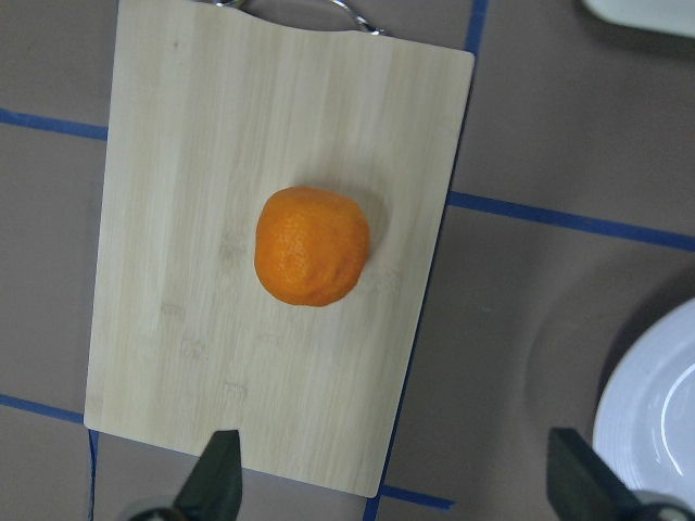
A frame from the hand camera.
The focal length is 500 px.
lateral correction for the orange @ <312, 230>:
left
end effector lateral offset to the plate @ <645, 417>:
right by 18.8 cm
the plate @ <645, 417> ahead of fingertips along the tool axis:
17.4 cm
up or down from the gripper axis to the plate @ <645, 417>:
down
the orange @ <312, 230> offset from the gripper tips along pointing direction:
12.4 cm
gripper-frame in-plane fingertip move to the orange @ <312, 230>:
left by 3.4 cm / up by 6.2 cm
